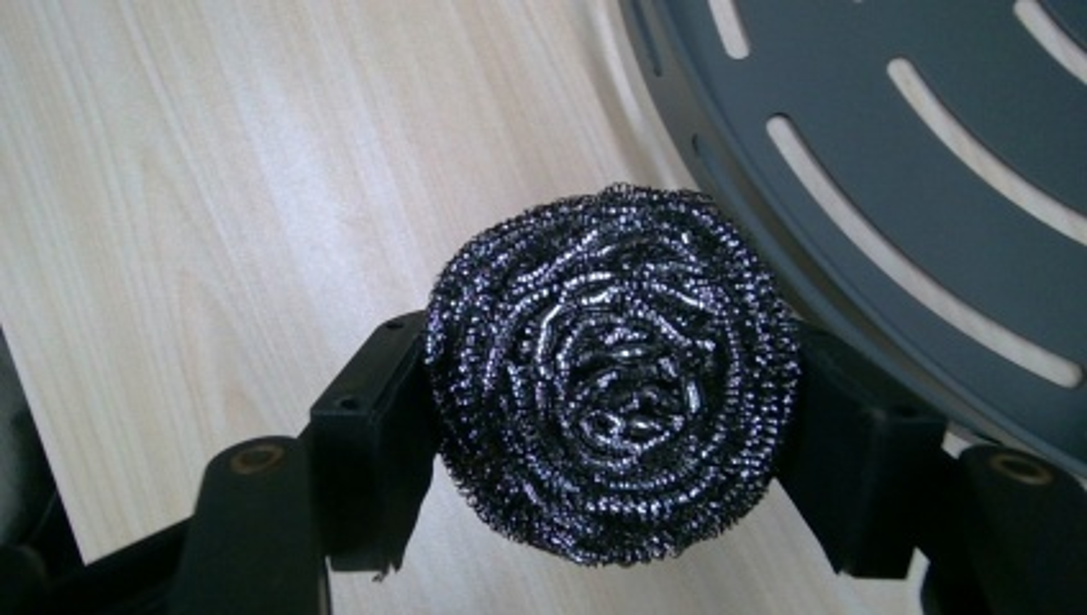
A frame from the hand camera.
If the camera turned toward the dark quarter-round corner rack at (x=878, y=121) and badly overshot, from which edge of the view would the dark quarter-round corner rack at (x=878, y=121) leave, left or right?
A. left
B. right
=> A
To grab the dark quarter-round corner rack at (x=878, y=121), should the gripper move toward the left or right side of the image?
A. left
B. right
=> B
